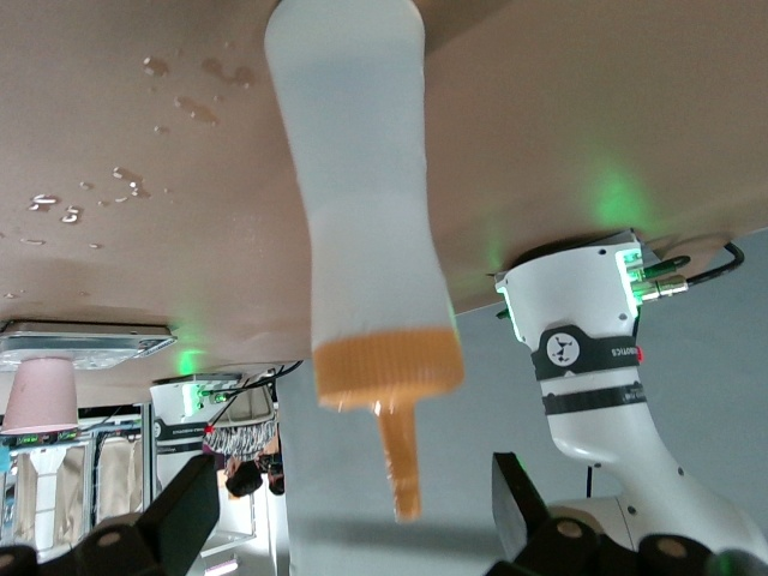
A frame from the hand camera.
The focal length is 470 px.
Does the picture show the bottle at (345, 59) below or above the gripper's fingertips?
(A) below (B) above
(B)
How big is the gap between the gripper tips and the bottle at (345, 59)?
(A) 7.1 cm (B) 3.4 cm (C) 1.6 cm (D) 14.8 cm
(D)
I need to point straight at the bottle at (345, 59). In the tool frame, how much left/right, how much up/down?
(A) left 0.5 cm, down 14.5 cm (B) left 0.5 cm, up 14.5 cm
(B)
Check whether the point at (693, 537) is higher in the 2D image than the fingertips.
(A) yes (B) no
(B)
